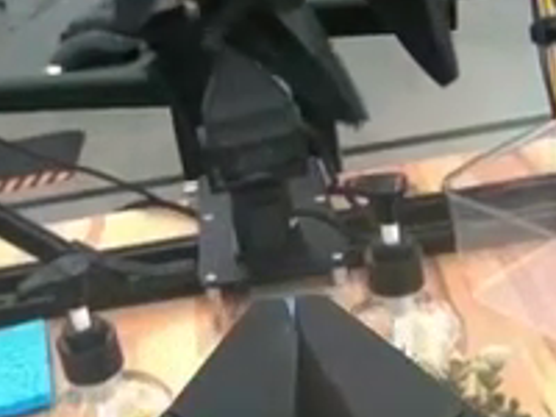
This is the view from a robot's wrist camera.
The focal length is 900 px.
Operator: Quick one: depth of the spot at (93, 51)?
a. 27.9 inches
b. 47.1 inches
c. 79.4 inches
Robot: b
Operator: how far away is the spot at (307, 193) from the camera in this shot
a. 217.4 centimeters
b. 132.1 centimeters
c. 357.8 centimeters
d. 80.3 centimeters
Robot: d
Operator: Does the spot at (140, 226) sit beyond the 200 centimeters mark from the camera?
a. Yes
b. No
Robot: b
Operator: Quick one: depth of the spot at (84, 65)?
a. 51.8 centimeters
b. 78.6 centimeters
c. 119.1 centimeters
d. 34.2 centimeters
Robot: c
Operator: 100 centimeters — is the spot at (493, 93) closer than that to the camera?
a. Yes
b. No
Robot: b
